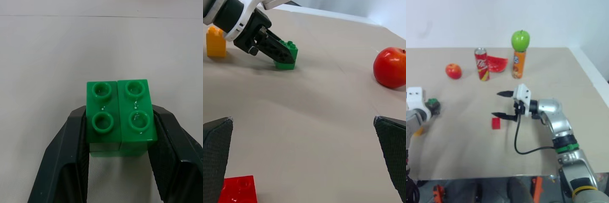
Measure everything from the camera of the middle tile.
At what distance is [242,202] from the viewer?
139mm

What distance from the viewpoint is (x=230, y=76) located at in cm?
29.8

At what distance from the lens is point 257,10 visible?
1.022 ft

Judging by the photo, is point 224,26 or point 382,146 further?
point 224,26

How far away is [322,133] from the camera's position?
0.250 meters

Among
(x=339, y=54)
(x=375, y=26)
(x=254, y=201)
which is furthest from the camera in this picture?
(x=375, y=26)

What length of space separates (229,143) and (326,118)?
191mm

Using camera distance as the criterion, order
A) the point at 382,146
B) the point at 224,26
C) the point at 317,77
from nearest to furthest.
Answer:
the point at 382,146 < the point at 224,26 < the point at 317,77

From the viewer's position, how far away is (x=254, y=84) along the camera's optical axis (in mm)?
298

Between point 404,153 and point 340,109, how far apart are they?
219 mm

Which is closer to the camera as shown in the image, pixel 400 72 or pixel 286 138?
pixel 286 138

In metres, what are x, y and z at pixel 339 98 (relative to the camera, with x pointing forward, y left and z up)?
(0.326, -0.053, 0.005)

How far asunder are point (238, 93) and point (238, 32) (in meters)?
0.095

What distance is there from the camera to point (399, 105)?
35.3 cm

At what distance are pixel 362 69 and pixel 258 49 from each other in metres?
0.220

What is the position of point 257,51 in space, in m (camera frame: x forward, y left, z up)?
(0.332, 0.077, 0.082)

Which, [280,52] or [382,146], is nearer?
[382,146]

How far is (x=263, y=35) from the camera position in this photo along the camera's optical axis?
1.023 ft

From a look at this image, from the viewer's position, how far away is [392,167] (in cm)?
9.1

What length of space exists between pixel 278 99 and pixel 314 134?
2.85 inches

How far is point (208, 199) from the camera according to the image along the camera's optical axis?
68 mm

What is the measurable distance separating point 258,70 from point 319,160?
0.185m

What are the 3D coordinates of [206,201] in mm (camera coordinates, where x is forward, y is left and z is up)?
(66, 33, -34)
